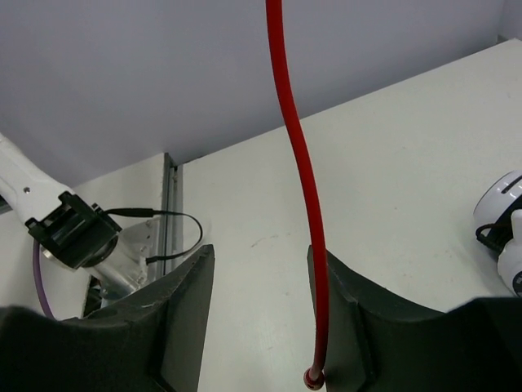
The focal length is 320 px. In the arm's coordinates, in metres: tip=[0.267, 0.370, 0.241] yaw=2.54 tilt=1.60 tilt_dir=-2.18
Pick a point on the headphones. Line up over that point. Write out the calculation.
Headphones: pixel (497, 214)
Spot straight below the gripper: (336, 385)
Offset right in the picture ~ 0.188 m
Offset up in the picture ~ 0.115 m
Picture right, in the arm's axes = (cos(yaw), sin(yaw)) = (cos(2.54), sin(2.54)) = (-0.824, 0.566)
Picture up, in the arm's axes = (-sin(yaw), cos(yaw)) = (-0.566, -0.824)
Move = offset right * picture right + offset up * picture up = 0.188 * (-0.824, 0.566) + 0.115 * (-0.566, -0.824) = (-0.220, 0.012) m
New position = tip + move = (0.267, 0.370) + (-0.220, 0.012) = (0.047, 0.382) m
Distance to move = sqrt((-0.220)**2 + 0.012**2) = 0.220 m
Already lined up (within 0.02 m)? 0.220 >= 0.02, so no
